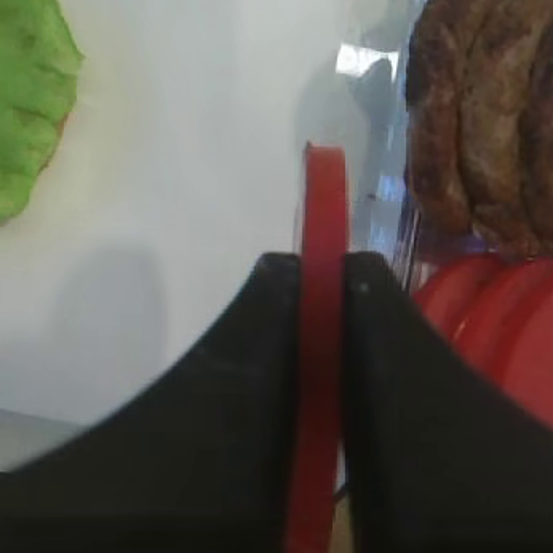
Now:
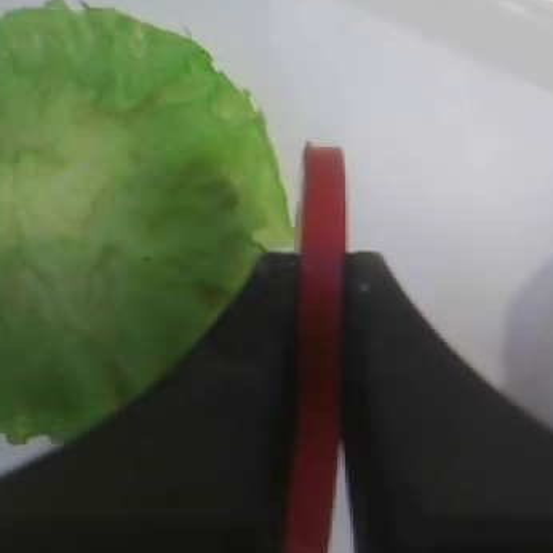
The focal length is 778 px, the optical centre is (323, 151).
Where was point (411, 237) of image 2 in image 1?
[202, 65]
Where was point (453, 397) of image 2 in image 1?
on the gripper
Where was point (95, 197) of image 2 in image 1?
out of view
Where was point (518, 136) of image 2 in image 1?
out of view
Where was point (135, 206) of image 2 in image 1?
out of view
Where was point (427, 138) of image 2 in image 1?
out of view
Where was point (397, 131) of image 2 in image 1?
out of view
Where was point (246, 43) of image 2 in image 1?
out of view
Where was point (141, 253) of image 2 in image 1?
out of view
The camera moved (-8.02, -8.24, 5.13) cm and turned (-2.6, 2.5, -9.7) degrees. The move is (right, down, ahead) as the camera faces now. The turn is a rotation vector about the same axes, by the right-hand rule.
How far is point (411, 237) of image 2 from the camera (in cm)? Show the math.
In image 1: (202, 65)
Lens distortion: small
With the camera's turn undone = (202, 65) rotated by (2.6, -2.5, 9.7) degrees = (186, 6)
Shift in y = 6 − 237 = -231 px
Pixels from centre = 6 − 151 = -145 px
Depth = (focal length × move down − pixels from centre × move ahead) / shift = (778 × (-8.24) − (-145) × 5.13) / (-231) = (-6410.72 − (-743.85)) / (-231) = -5666.87 / (-231) = 24.5 cm
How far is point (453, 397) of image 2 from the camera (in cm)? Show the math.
In image 1: it moves with the camera, so can't triangulate
Depth ≈ 7.6 cm
